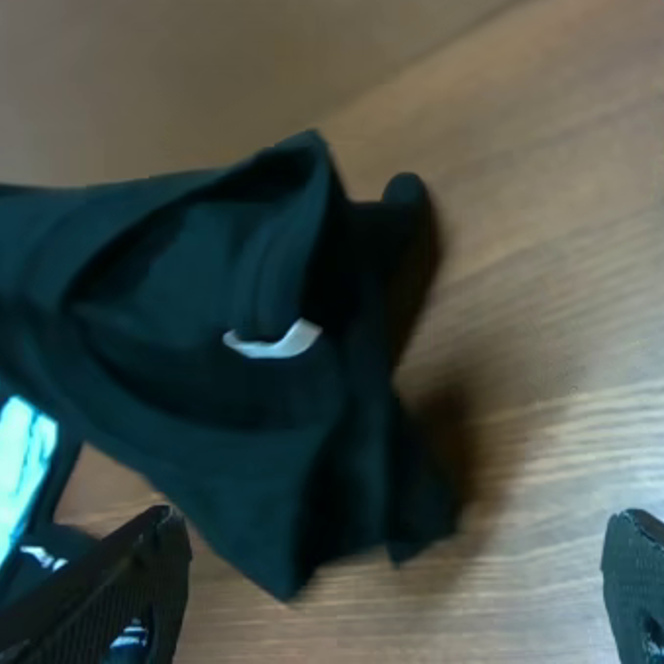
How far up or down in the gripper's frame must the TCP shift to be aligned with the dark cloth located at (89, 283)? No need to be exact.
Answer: down: 23mm
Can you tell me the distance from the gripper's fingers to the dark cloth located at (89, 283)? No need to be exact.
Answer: approx. 200mm
